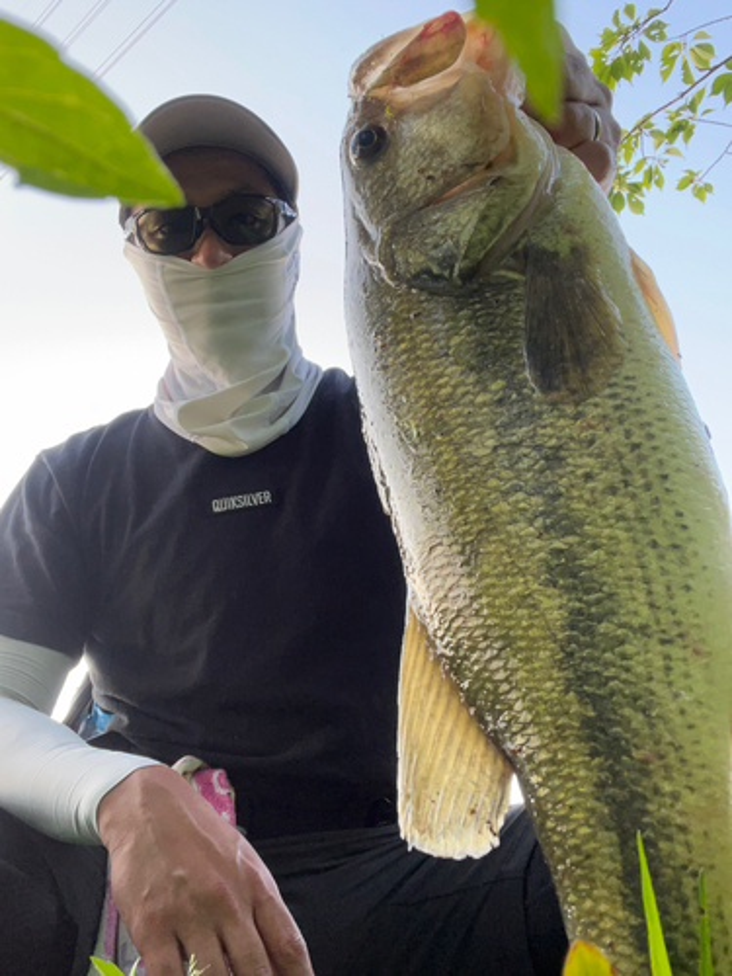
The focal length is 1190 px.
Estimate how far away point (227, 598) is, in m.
0.923
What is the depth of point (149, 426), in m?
1.049
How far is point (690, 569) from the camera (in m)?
0.588
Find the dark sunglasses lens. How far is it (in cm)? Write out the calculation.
Pixel: (244, 219)
Opposite edges: (211, 215), (278, 223)
Size in the image = √((278 - 211)² + (223 - 215)²) = 67 px
Real size ≈ 5.7 cm
Distance from the camera = focal length · real size / size in the image = 1190 · 5.7 / 67 = 101.2 cm
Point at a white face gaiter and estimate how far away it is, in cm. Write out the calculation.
Pixel: (229, 344)
Opposite edges: (221, 266), (243, 453)
Size in the image = √((243 - 221)² + (453 - 266)²) = 188 px
Real size ≈ 16.2 cm
Distance from the camera = focal length · real size / size in the image = 1190 · 16.2 / 188 = 102.5 cm
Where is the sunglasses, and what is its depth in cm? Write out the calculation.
Pixel: (219, 215)
Opposite edges: (125, 235), (295, 213)
Size in the image = √((295 - 125)² + (235 - 213)²) = 171 px
Real size ≈ 14.5 cm
Distance from the camera = focal length · real size / size in the image = 1190 · 14.5 / 171 = 100.9 cm
